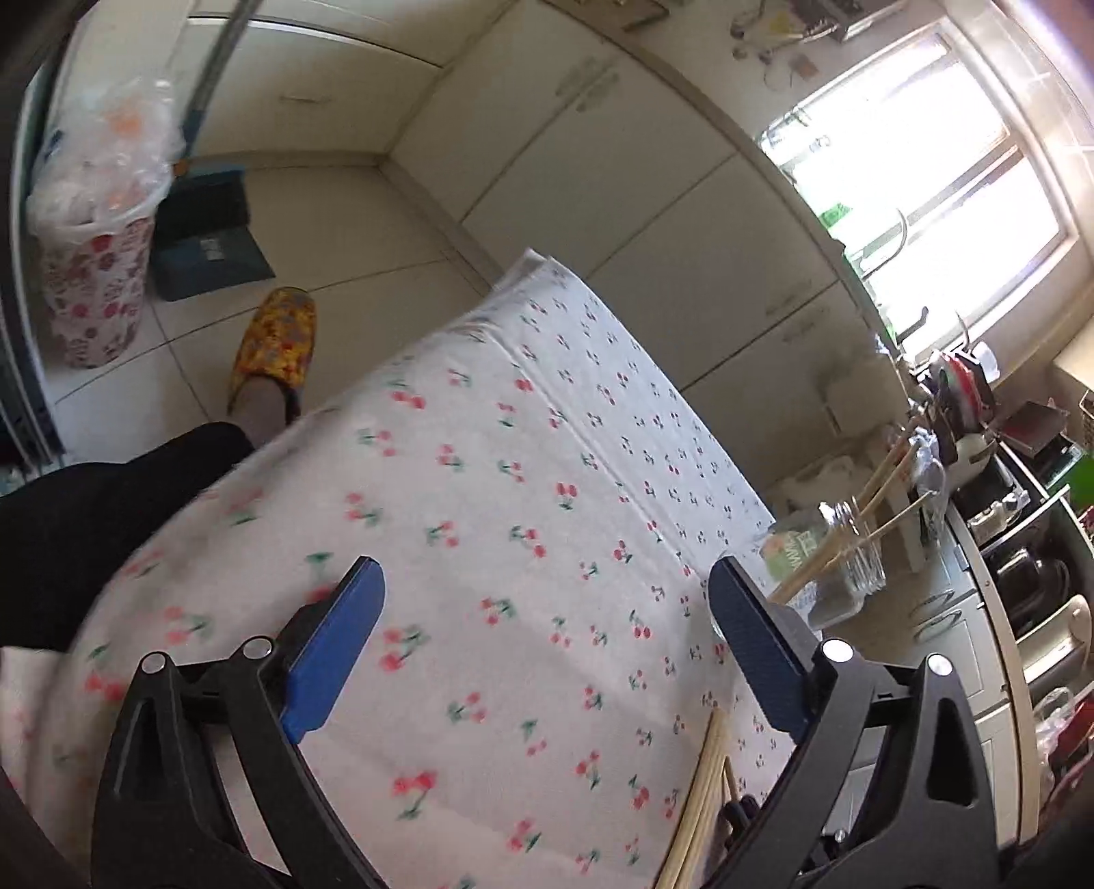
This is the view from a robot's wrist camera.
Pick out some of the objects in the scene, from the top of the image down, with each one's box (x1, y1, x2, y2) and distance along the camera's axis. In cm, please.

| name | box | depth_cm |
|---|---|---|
| white kitchen cabinet | [464, 57, 734, 276] | 79.1 |
| white kitchen cabinet | [589, 156, 836, 388] | 84.3 |
| white kitchen cabinet | [682, 284, 874, 490] | 95.6 |
| orange patterned slipper | [228, 287, 317, 423] | 43.6 |
| clear glass jar | [757, 501, 885, 631] | 19.9 |

